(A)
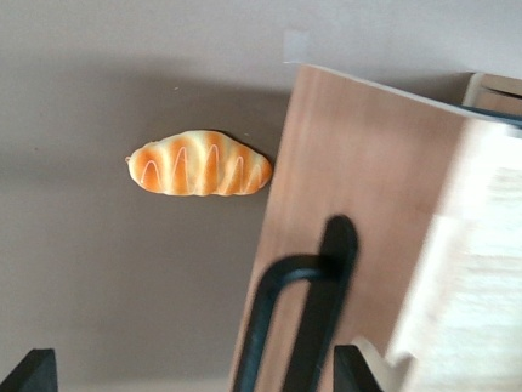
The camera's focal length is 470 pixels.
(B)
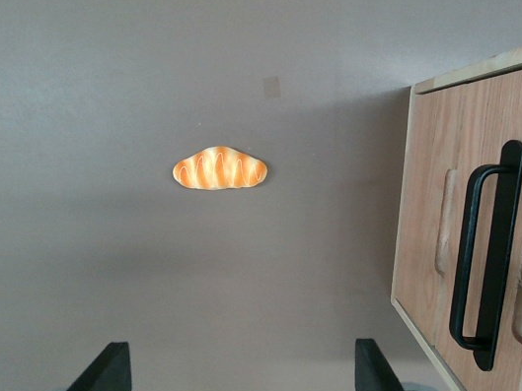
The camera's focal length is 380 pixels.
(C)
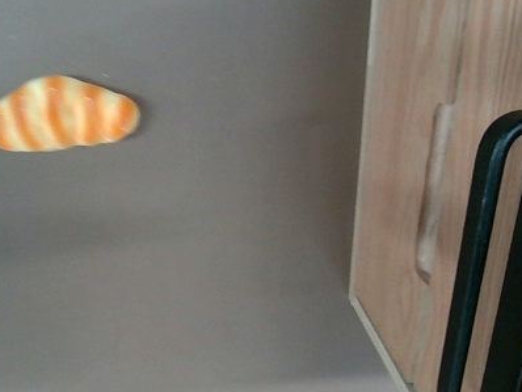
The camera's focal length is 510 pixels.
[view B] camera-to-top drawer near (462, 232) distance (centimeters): 33.2
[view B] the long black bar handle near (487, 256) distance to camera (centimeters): 33.8
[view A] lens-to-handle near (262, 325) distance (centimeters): 21.3
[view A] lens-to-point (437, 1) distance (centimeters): 46.6
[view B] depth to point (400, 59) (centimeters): 55.0
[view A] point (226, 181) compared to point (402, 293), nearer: point (402, 293)
